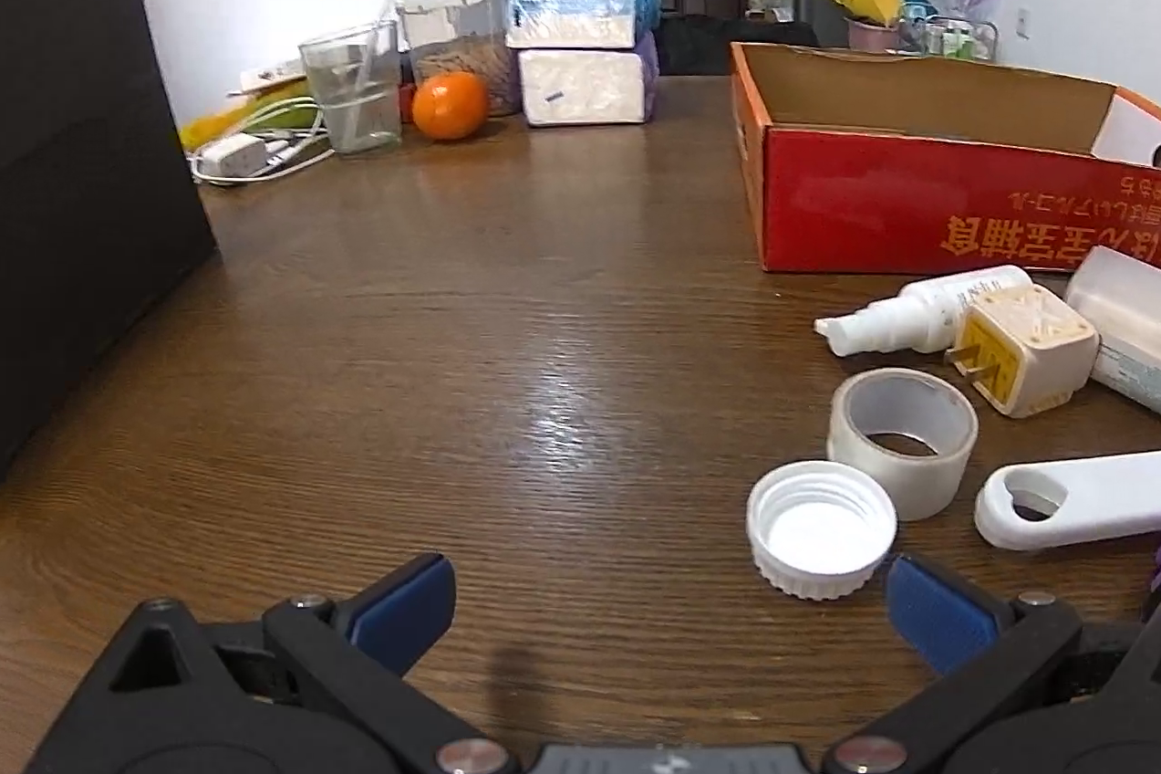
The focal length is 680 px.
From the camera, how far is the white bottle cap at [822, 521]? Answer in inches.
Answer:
7.1 in
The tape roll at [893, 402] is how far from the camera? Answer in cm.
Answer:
21.8 cm
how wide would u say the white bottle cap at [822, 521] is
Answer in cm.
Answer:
4.0 cm
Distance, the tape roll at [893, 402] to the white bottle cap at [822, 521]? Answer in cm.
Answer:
5.9 cm
